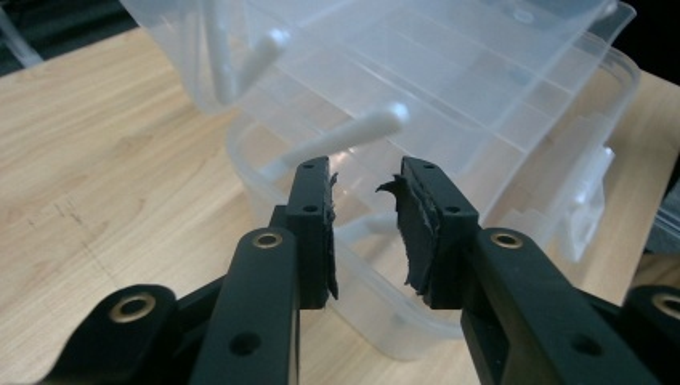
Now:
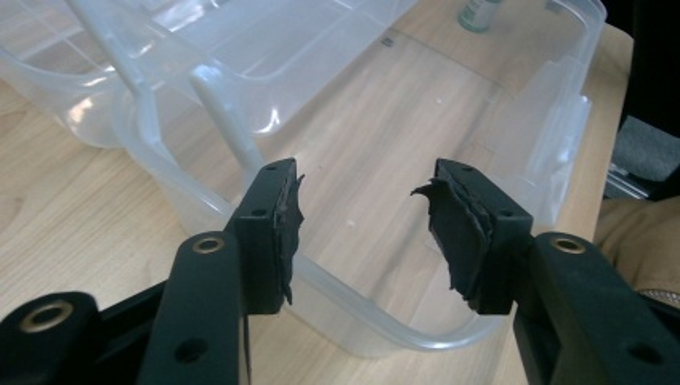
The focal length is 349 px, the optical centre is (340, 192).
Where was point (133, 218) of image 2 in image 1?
[220, 222]
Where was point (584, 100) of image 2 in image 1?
[607, 151]
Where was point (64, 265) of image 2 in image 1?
[169, 251]
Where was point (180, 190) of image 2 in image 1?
[268, 196]
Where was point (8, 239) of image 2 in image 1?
[134, 228]
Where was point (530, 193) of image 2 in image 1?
[544, 225]
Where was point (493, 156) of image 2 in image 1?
[531, 198]
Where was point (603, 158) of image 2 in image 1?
[649, 209]
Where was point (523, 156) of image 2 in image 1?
[549, 196]
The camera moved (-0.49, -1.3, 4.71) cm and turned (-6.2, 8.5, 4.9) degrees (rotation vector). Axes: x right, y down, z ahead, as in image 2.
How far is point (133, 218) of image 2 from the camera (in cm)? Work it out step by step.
Match in image 1: (220, 222)
Lens distortion: small
Corrected for the turn = (220, 222) rotated by (6.2, -8.5, -4.9) degrees = (161, 198)
Parallax in x = 161 - 133 = 28 px
Pixels from centre = 161 - 340 = -179 px
Depth = (focal length × move right - pixels from centre × move ahead) / parallax = (349 × (-0.49) - (-179) × 4.71) / 28 = (-171.01 - (-843.09)) / 28 = 672.08 / 28 = 24.0 cm
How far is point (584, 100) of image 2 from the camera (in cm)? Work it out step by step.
Match in image 1: (607, 151)
Lens distortion: small
Corrected for the turn = (607, 151) rotated by (6.2, -8.5, -4.9) degrees = (532, 99)
Parallax in x = 532 - 584 = -52 px
Pixels from centre = 532 - 340 = 192 px
Depth = (focal length × move right - pixels from centre × move ahead) / parallax = (349 × (-0.49) - 192 × 4.71) / (-52) = (-171.01 - 904.32) / (-52) = -1075.33 / (-52) = 20.7 cm
